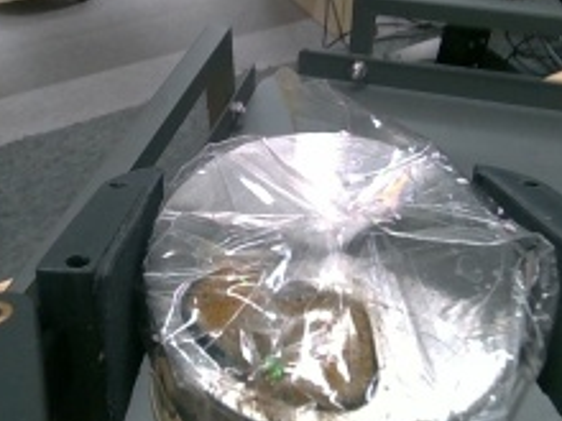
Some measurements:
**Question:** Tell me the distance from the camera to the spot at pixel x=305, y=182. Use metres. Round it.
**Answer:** 0.1 meters

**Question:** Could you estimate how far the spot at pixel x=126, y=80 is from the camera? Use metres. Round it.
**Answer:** 1.8 meters

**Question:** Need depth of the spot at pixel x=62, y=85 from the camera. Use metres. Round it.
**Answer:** 1.7 meters

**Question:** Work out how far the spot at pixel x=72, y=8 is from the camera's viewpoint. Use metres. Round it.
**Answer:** 2.1 meters

